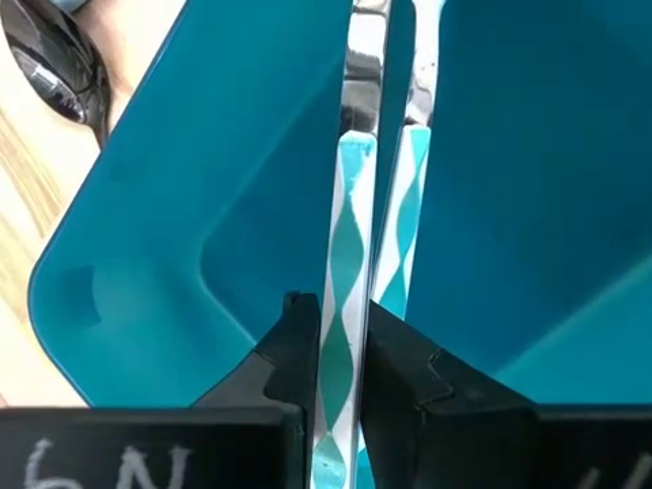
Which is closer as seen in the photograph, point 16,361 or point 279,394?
point 279,394

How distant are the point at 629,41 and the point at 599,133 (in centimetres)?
2.4

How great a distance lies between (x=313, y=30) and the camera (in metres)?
0.121

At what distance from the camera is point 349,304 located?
0.077 m

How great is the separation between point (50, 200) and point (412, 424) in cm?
20.0

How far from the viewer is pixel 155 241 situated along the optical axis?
0.475ft

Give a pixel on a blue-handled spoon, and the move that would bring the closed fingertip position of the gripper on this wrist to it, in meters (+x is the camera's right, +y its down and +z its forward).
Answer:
(345, 258), offset (0.000, -0.016, -0.033)

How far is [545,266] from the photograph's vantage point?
0.134 metres

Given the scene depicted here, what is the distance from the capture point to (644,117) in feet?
0.397

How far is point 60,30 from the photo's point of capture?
0.159 meters

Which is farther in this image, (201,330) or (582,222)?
(201,330)

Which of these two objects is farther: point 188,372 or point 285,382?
point 188,372

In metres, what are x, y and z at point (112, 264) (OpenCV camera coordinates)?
(-0.067, 0.006, 0.134)

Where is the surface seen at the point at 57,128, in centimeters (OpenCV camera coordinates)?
(-12.1, -5.2, 19.0)

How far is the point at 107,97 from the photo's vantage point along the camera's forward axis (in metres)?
0.174

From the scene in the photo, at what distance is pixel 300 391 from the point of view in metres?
0.061

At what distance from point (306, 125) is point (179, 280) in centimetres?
7.4

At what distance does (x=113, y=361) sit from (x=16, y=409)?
0.336ft
